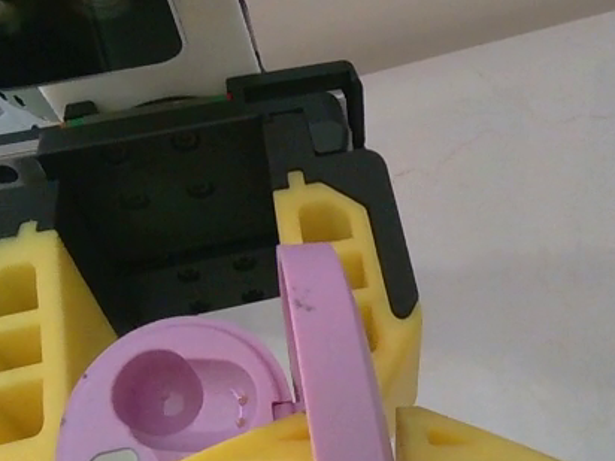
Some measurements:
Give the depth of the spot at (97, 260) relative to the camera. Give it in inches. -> 5.8 inches
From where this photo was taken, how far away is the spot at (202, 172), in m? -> 0.144 meters
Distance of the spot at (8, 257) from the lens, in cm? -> 12.3 centimeters
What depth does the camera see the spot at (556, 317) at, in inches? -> 17.7 inches
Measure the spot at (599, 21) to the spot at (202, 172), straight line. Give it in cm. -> 72.6 centimeters
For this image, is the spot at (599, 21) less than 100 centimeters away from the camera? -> yes
